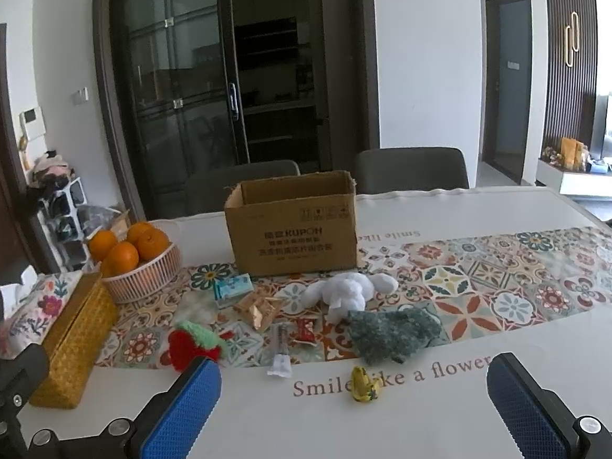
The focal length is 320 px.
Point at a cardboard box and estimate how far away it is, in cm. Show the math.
Pixel: (288, 225)
Edges: (228, 229), (355, 218)
Span in the image = sqrt((355 - 228)^2 + (229 - 218)^2) = 127 px
Actual span: about 22.9 cm
Depth = focal length * actual span / span in the image = 320 * 22.9 / 127 = 57.7 cm
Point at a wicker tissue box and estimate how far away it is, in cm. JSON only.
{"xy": [81, 329], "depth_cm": 39.8}
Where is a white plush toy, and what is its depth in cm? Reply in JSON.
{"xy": [346, 291], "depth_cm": 47.5}
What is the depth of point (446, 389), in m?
0.388
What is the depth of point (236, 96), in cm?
151.0
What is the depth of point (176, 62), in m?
1.345
